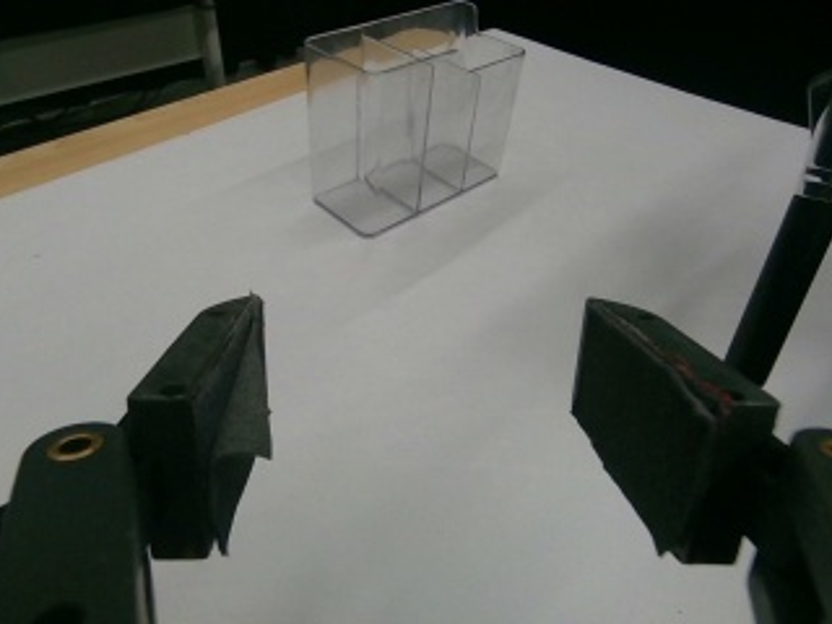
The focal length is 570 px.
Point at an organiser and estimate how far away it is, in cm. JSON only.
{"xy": [414, 76], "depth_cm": 29.3}
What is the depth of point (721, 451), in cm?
6.5
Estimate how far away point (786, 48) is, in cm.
55.7
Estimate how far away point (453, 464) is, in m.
0.236
